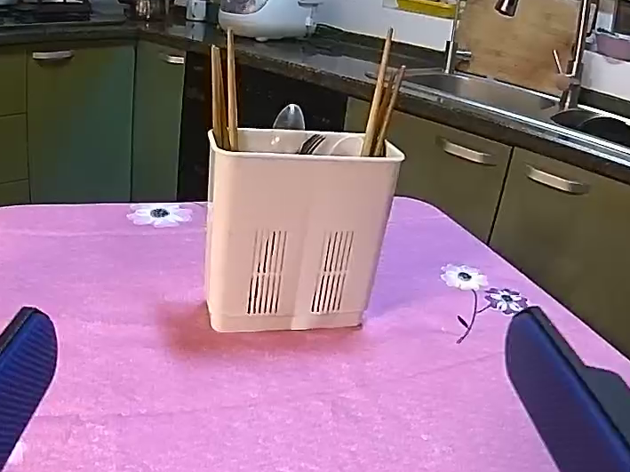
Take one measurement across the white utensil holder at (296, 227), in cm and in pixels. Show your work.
Real size ≈ 13.7 cm
Edge pixels: (207, 229), (383, 235)
Apparent size = sqrt((383 - 207)^2 + (235 - 229)^2) = 176 px
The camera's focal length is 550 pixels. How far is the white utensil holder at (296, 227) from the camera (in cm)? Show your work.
Distance = focal length * real size / apparent size = 550 * 13.7 / 176 = 42.8 cm
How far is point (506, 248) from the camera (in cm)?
100.4
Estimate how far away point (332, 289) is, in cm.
43.6
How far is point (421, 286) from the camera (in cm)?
53.4
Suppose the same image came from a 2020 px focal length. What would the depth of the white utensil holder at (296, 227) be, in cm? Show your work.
Distance = focal length * real size / apparent size = 2020 * 13.7 / 176 = 157.2 cm
